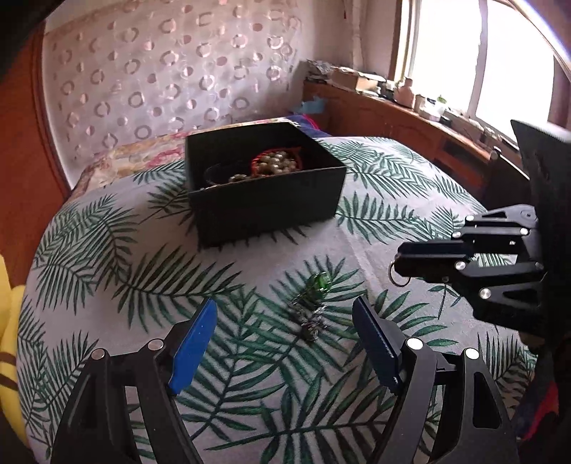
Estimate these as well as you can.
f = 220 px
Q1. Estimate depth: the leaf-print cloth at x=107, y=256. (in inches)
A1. 6.3 inches

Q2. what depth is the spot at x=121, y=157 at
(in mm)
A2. 897 millimetres

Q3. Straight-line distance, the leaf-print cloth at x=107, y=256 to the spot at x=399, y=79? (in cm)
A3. 219.4 centimetres

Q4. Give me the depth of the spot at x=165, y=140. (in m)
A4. 1.066 metres

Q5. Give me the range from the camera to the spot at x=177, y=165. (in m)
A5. 0.275 metres

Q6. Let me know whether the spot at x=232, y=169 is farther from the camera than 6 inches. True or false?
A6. True

